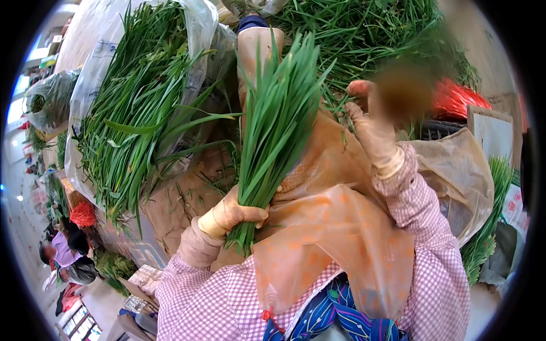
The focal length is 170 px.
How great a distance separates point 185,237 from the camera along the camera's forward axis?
28.4 cm

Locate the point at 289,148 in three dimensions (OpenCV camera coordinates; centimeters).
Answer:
(3.3, -3.9, 27.5)

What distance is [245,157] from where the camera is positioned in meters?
0.258

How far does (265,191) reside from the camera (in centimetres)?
28.9

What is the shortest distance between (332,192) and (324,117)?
6.05 inches

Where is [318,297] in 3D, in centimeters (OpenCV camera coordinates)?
(5.8, 14.4, 15.7)

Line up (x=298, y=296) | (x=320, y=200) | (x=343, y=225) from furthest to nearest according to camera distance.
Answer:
(x=320, y=200)
(x=343, y=225)
(x=298, y=296)

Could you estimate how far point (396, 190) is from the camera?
0.203 metres

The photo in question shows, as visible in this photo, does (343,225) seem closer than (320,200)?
Yes

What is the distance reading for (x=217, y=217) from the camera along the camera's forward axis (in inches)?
11.10

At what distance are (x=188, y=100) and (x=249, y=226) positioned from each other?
0.258 meters

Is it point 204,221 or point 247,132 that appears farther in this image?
point 204,221

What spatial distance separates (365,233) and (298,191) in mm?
145

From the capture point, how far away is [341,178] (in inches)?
13.07

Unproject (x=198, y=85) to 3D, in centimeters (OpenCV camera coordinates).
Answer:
(-12.6, -15.8, 26.9)

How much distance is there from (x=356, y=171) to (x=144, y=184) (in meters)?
0.449

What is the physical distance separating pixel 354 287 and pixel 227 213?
216 millimetres

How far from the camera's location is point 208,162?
66.2cm

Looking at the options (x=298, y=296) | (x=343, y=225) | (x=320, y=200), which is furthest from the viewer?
(x=320, y=200)

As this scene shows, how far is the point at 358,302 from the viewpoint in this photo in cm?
11.9

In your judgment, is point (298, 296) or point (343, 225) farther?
point (343, 225)

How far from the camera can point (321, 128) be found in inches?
12.74

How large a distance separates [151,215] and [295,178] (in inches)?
36.53
